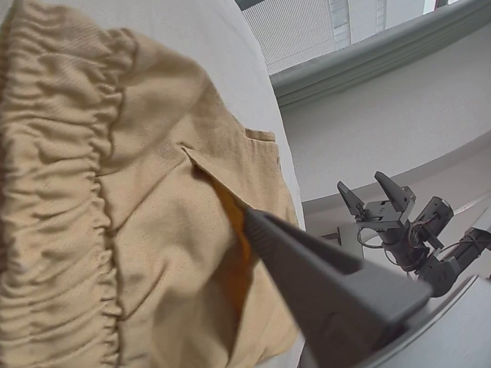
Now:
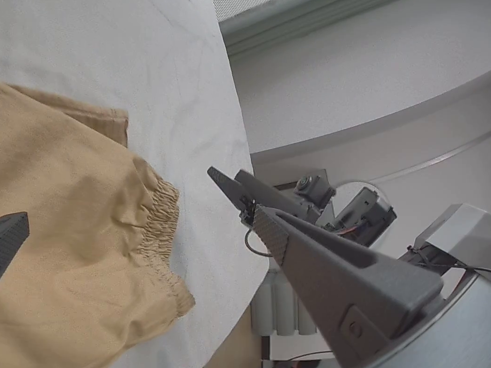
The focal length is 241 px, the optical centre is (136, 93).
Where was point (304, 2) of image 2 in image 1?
[342, 60]
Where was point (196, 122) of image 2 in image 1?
[282, 164]
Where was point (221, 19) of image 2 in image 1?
[265, 74]
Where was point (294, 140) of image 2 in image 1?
[329, 191]
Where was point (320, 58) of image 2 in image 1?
[354, 112]
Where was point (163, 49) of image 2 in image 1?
[261, 101]
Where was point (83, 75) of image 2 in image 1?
[246, 118]
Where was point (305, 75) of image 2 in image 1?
[340, 129]
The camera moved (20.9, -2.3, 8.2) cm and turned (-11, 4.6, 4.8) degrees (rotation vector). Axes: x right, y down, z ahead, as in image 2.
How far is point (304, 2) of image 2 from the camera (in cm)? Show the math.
Same point in image 1: (342, 60)
Lens distortion: too large to triangulate
Estimated depth ≈ 131.8 cm
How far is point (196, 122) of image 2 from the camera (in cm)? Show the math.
Same point in image 1: (282, 164)
Lens distortion: too large to triangulate
Estimated depth ≈ 53.0 cm
